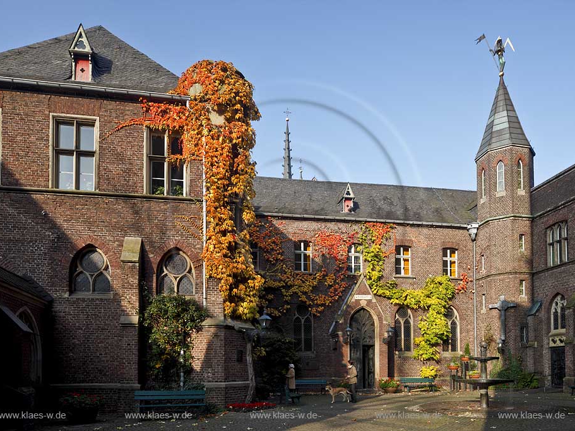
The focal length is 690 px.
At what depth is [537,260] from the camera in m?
32.0

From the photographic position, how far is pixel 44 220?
20.2 metres

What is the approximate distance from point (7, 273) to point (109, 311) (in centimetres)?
302

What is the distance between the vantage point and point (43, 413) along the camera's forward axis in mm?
16986

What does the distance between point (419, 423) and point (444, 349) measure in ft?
63.8

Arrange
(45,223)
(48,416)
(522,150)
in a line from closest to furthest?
(48,416) → (45,223) → (522,150)

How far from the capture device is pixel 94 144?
21080mm

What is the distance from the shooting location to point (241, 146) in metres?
22.7

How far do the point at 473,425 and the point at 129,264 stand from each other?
10.4 metres

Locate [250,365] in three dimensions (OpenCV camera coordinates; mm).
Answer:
(-1199, 4900, 22544)

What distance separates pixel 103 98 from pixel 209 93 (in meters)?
3.34

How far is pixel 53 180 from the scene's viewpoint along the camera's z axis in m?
20.5

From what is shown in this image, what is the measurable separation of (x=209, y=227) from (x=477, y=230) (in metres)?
17.3

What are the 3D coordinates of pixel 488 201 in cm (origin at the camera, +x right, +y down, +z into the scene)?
(991, -68, 3390)

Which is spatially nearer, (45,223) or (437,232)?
(45,223)

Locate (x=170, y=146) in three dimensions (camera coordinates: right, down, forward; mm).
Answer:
(-3723, -2182, 21820)

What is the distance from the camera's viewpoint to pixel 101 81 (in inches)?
845

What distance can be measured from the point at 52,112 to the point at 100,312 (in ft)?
20.3

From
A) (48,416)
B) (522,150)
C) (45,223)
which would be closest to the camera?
(48,416)

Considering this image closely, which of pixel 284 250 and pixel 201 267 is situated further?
pixel 284 250

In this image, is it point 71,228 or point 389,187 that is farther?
point 389,187

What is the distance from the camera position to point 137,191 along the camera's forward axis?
21.1m

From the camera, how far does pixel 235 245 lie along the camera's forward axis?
22.3 metres
